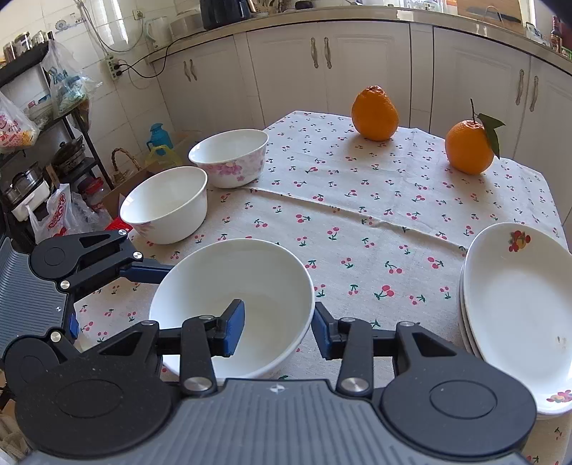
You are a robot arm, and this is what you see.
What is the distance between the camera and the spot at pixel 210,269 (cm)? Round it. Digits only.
18
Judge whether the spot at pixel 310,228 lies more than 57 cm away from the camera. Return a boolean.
False
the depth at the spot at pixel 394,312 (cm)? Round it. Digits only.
20
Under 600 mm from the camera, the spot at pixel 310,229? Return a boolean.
True
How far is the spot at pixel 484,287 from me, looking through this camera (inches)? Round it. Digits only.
7
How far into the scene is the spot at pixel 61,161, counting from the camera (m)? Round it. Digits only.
1.04
